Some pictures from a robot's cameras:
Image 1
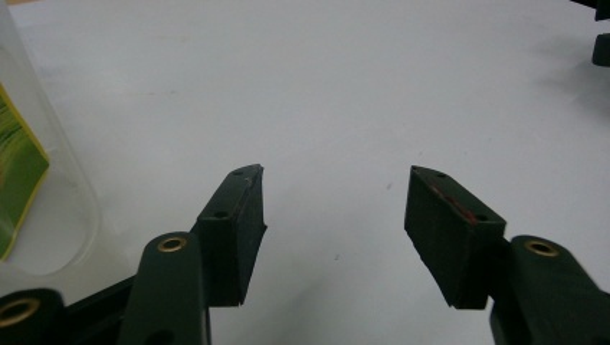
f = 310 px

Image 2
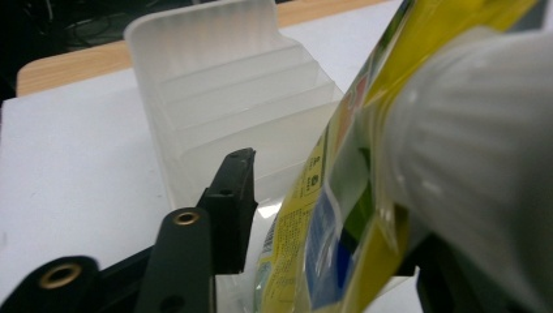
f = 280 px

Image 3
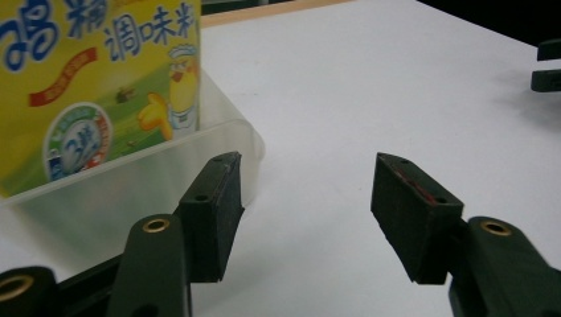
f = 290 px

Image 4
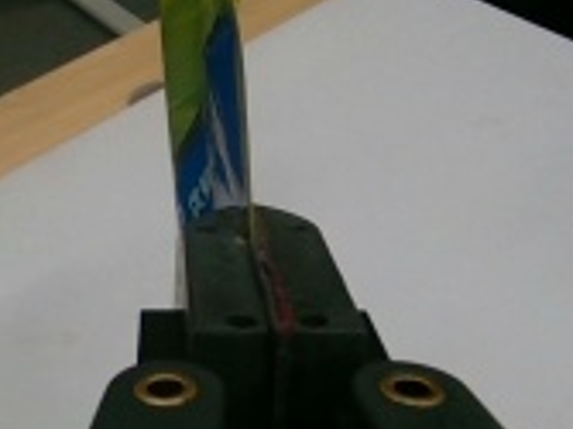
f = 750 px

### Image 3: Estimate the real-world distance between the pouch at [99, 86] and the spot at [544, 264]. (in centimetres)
about 17.0 cm

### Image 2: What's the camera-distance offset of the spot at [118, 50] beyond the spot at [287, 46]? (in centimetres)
about 13.0 cm

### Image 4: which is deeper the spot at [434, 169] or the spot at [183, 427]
the spot at [434, 169]

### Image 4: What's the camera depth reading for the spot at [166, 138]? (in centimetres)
about 46.1 cm

